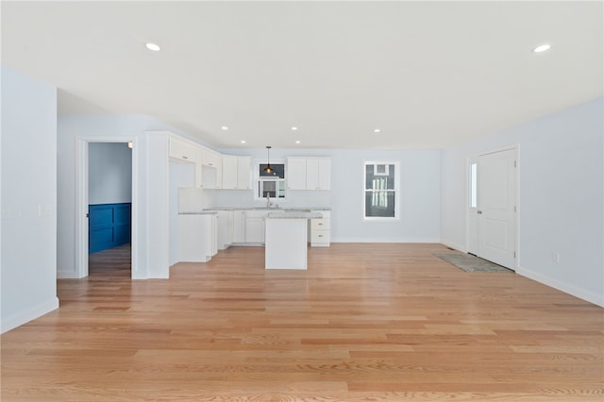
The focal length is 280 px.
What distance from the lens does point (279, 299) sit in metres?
3.24

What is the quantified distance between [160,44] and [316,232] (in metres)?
5.06

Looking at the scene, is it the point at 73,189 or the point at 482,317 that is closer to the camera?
the point at 482,317

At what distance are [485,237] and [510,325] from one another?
3.09 metres

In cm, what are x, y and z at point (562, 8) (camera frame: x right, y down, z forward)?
(158, -117, 167)

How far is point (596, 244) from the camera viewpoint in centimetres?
320

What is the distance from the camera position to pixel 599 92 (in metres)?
3.00

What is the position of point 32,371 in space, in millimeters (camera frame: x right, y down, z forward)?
(-1866, 1180, 1912)

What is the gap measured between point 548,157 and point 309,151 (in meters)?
4.68

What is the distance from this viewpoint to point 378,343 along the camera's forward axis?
228 centimetres

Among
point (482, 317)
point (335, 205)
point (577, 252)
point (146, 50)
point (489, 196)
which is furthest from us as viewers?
point (335, 205)

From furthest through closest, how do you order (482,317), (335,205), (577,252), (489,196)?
(335,205), (489,196), (577,252), (482,317)

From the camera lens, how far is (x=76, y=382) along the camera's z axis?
5.92 ft

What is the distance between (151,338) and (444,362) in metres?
2.34

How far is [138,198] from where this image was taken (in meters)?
4.00

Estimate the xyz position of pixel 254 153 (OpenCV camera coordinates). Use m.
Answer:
(-1.23, -1.23, 7.12)

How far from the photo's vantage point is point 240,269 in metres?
4.57

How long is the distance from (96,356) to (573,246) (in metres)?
5.18

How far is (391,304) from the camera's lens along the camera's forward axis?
3.09 meters

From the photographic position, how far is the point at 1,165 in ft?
8.19

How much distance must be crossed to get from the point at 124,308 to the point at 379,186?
602cm

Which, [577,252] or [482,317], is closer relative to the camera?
[482,317]
